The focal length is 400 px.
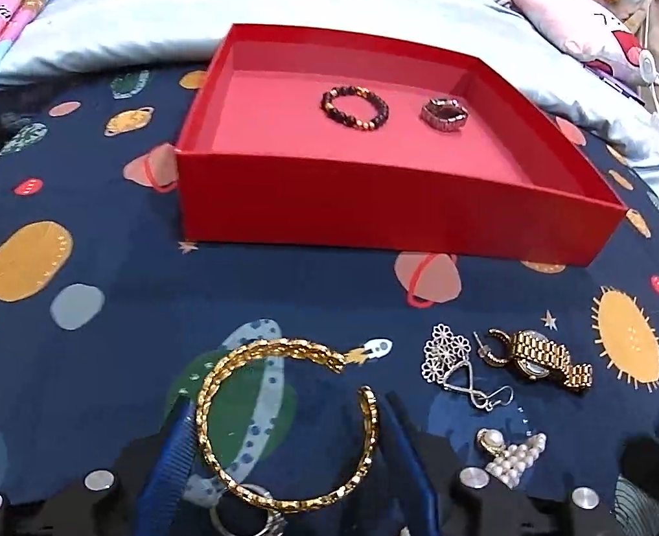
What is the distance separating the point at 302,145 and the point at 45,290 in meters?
0.18

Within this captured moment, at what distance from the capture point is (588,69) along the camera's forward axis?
0.74m

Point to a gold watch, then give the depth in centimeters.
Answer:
(541, 366), 15.6 centimeters

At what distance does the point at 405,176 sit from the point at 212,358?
0.348ft

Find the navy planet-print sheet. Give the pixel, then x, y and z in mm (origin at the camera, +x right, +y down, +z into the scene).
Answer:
[58,330], at (-112, 25, 137)

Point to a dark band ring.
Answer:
(444, 113)

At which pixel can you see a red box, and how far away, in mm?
[350, 201], 170 mm

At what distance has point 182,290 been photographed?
0.16m

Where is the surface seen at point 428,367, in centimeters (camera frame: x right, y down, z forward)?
(4.1, 4.0, 15.7)

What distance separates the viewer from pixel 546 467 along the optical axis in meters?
0.13

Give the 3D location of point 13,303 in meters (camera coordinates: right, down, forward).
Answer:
(-0.144, 0.014, 0.141)

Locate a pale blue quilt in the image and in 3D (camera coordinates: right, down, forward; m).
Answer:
(129, 19), at (-0.208, -0.281, 0.338)

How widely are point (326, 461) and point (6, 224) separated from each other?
212 mm

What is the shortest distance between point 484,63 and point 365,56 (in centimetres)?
11.7

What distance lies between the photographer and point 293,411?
0.14m

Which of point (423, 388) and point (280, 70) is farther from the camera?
point (280, 70)

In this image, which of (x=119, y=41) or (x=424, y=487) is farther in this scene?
(x=119, y=41)

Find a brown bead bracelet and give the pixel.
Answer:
[354, 108]

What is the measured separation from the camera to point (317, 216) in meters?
0.17

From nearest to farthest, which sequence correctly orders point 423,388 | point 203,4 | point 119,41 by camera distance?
point 423,388 < point 119,41 < point 203,4

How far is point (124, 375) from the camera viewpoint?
0.431 ft

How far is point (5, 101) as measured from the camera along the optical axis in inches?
12.10

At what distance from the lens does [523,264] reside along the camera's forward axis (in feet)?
0.69
